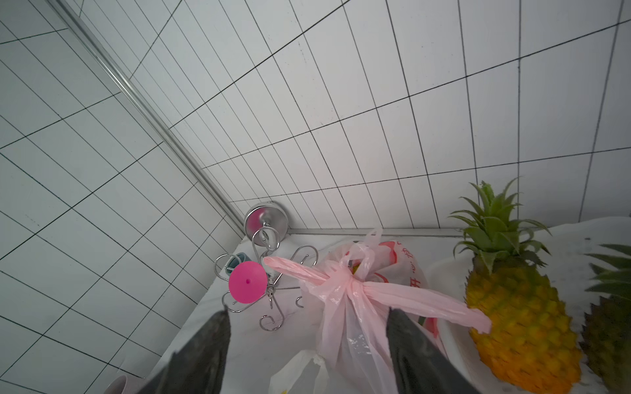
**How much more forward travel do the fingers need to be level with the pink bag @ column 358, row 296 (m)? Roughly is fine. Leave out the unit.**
0.13

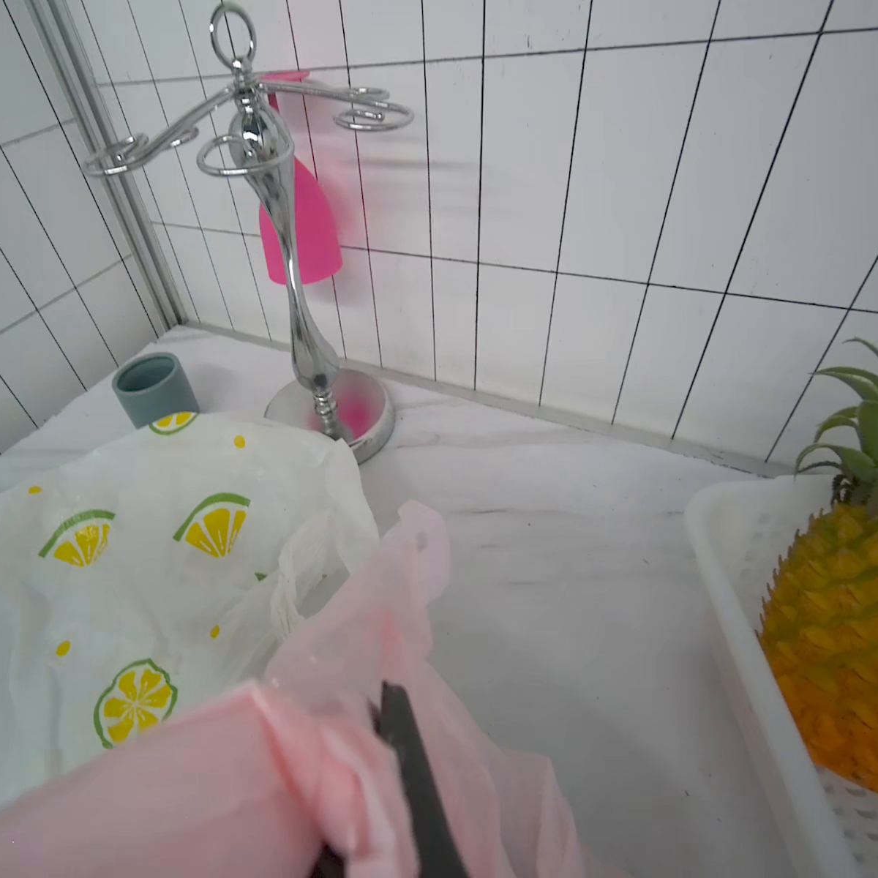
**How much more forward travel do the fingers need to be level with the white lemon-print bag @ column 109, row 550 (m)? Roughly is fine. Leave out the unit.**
0.24

